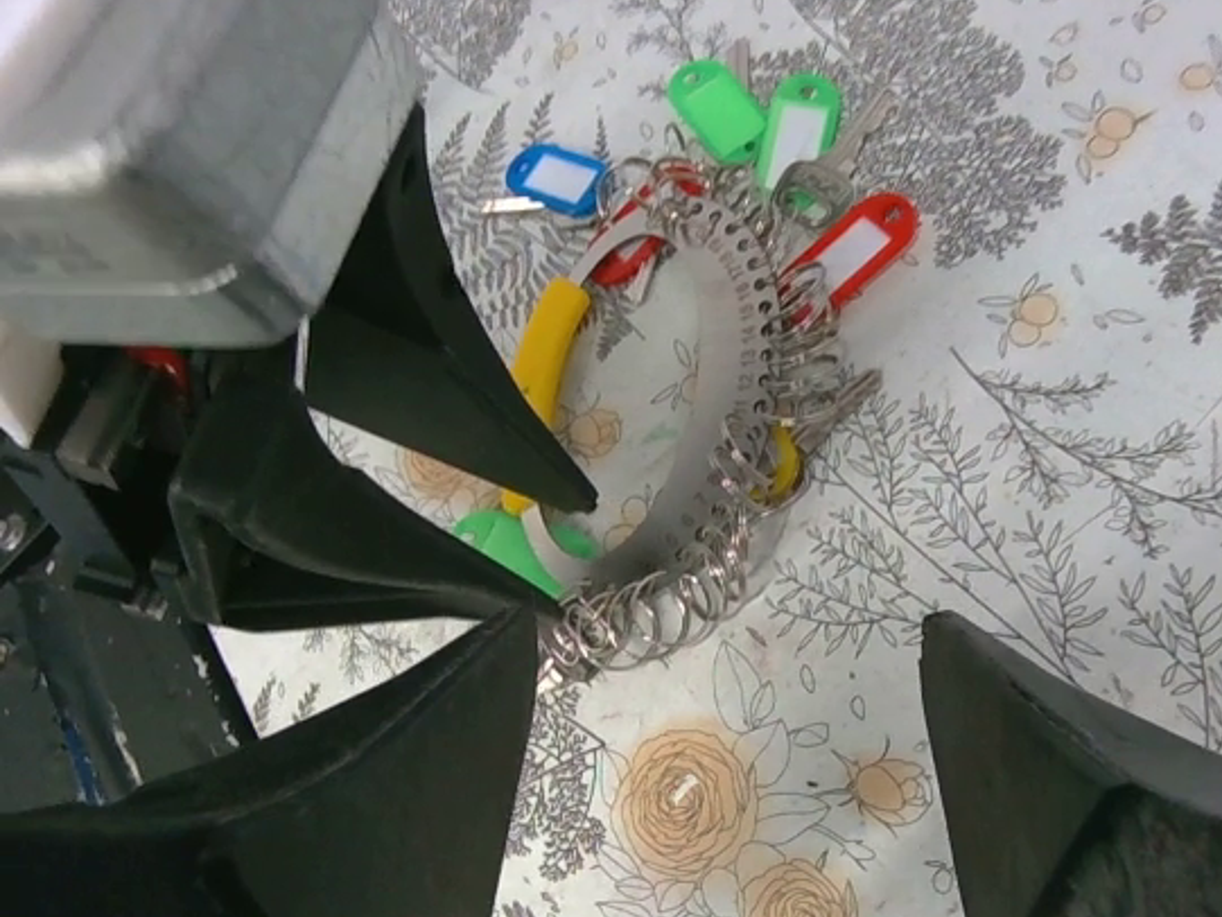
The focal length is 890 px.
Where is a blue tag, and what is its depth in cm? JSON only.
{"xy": [554, 175], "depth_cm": 31.3}
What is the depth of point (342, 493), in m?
0.152
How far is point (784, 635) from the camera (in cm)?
24.0
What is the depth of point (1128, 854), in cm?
7.2
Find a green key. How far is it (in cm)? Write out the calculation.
Location: (710, 100)
Edges: (694, 131), (746, 90)
Size in the image = √((746 - 694)² + (131 - 90)²) = 66 px
Physical size ≈ 2.1 cm
Distance = focal length · physical size / size in the image = 890 · 2.1 / 66 = 28.3 cm
